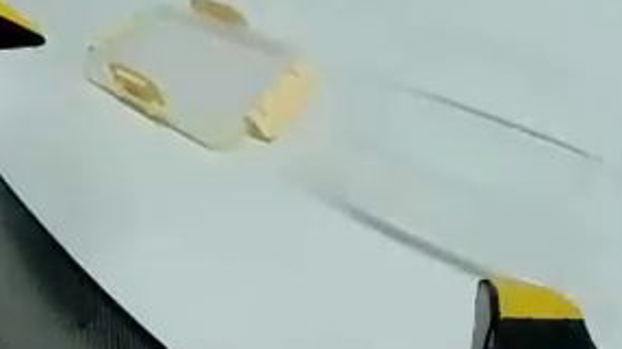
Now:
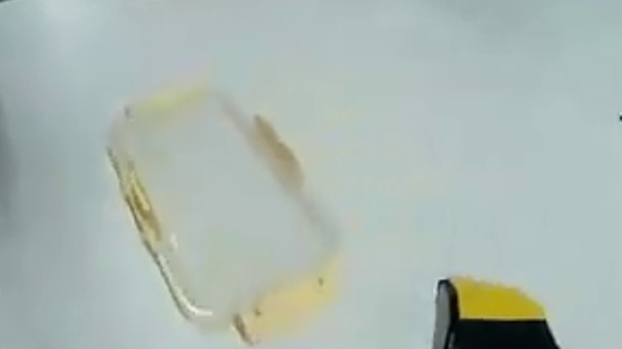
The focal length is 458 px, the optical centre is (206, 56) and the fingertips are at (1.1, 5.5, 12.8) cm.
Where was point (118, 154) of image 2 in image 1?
[98, 78]
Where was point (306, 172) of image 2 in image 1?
[247, 16]
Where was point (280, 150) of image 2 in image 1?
[221, 12]
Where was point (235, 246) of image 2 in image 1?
[220, 86]
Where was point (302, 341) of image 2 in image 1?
[306, 119]
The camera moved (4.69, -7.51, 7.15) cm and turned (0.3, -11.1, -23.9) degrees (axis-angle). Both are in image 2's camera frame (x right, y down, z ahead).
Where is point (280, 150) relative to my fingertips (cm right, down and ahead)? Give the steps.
Same point in image 1: (221, 12)
Lens distortion: small
With the camera's turn undone = (221, 12) rotated by (-0.3, 11.1, 23.9) degrees = (326, 42)
Shift in y = 42 − 150 = -108 px
Pixels from centre = 42 − 56 = -14 px
Depth = (focal length × move down − pixels from centre × move ahead) ÷ shift = (458 × (-7.51) − (-14) × 7.15) ÷ (-108) = (-3439.58 − (-100.1)) ÷ (-108) = -3339.48 ÷ (-108) = 30.9 cm
Right of the camera ≈ 5.1 cm
Down from the camera ≈ 6.5 cm
Offset = (right, down, depth) − fingertips = (5.1, 6.5, 30.9) − (1.1, 5.5, 12.8) = (4.0, 1.0, 18.1) cm
Would closing now pinch that exact spot? no
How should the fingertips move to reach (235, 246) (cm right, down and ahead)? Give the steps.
Same point in image 1: (220, 86)
Lens distortion: too large to triangulate
Estimated depth ≈ 26.5 cm
Right of the camera ≈ 1.8 cm
Down from the camera ≈ 11.7 cm
Offset = (right, down, depth) − fingertips = (1.8, 11.7, 26.5) − (1.1, 5.5, 12.8) = (0.7, 6.2, 13.7) cm
Would closing now pinch that exact spot? no
